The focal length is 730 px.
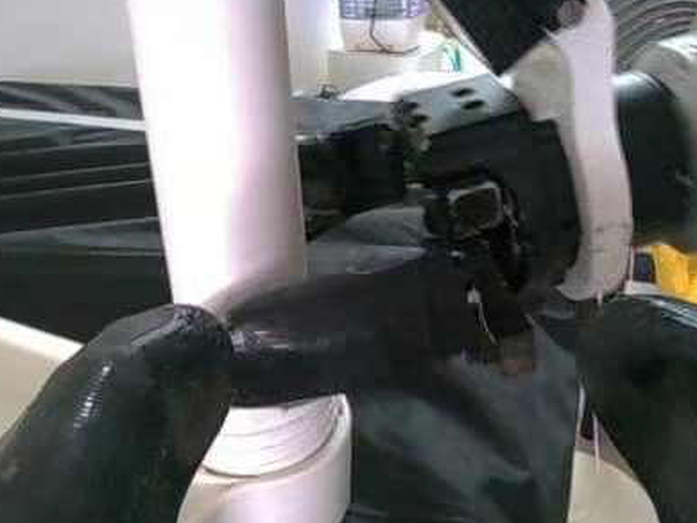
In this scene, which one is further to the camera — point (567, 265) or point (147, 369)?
point (567, 265)

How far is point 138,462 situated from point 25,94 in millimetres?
838

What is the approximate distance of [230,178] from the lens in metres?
0.156

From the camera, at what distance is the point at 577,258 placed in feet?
0.588

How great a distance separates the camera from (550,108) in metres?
0.165

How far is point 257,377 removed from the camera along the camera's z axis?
160 mm

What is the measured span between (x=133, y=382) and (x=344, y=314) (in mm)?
85

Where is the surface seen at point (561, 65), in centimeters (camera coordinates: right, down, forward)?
(4.5, -4.1, 15.7)

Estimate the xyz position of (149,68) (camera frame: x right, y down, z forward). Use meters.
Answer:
(-0.041, -0.039, 0.153)

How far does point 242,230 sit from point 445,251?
0.046 meters

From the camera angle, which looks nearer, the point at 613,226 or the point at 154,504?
the point at 154,504

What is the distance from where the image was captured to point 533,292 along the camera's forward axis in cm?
17.9

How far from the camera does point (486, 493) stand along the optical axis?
0.234 m

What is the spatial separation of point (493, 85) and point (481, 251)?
1.80 inches

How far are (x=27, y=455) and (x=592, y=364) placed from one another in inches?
2.81

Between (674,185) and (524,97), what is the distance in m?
0.050

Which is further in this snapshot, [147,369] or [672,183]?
[672,183]

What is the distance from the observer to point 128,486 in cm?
6.7

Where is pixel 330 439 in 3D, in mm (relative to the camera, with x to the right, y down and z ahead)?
(-5, 51, 206)

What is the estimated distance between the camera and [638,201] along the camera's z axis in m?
0.183

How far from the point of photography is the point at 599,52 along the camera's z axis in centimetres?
15.8
